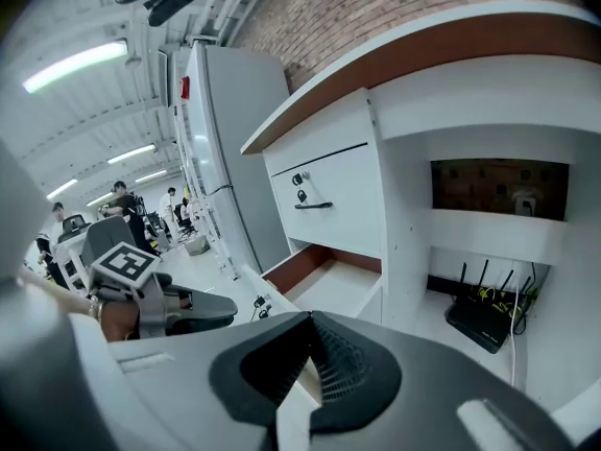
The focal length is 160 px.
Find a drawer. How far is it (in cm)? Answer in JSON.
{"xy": [337, 184], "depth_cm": 26.4}
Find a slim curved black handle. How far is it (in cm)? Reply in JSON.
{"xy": [326, 204], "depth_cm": 28.8}
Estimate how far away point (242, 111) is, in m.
0.62
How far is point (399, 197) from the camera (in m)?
0.25
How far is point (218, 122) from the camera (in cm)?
56.1
